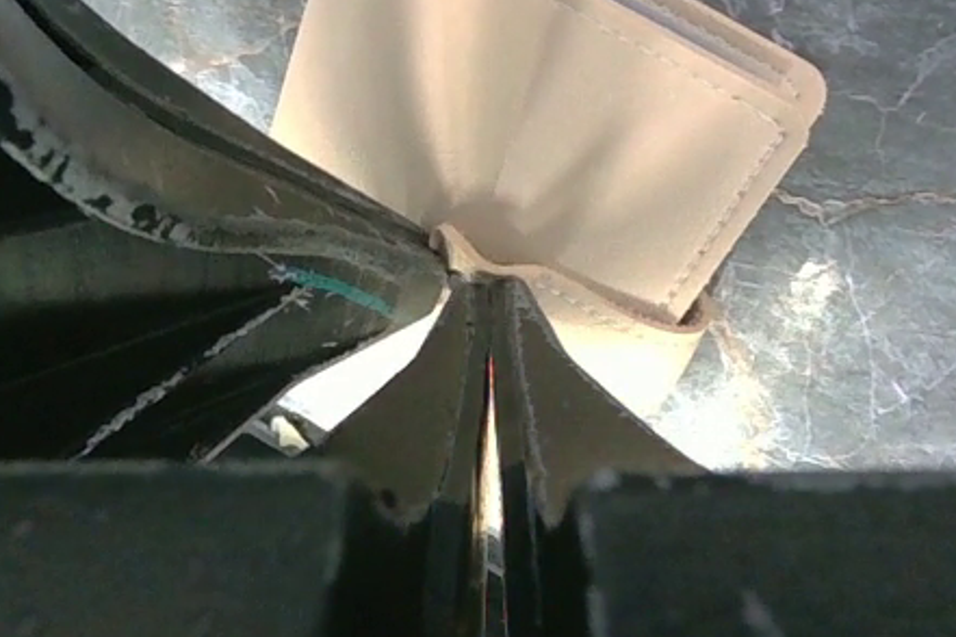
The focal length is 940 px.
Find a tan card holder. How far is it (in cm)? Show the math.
Pixel: (530, 96)
Edges: (306, 7), (733, 242)
Apparent span = √((733 − 306)² + (242 − 7)²) = 487 px
Actual span ≈ 7.6 cm
Distance = focal length × actual span ÷ apparent span = 940 × 7.6 ÷ 487 = 14.7 cm
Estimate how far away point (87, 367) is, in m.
0.11
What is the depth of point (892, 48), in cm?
12.9
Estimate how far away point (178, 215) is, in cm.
8.7
